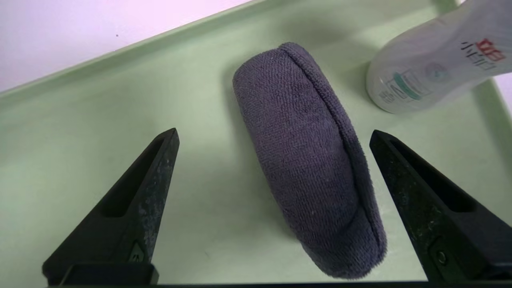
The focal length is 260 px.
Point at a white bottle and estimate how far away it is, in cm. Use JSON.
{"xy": [431, 68], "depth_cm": 11.6}
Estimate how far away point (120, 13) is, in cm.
18.4
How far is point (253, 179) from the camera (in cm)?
17.4
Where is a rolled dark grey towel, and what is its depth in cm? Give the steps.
Position in the image: (307, 160)
Endpoints: (268, 183), (360, 145)
Size in pixels = sqrt((360 - 268)^2 + (183 - 145)^2) = 100 px
Physical size ≈ 5.2 cm
Depth = focal length * physical size / size in pixels = 260 * 5.2 / 100 = 13.5 cm
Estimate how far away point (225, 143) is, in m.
0.176
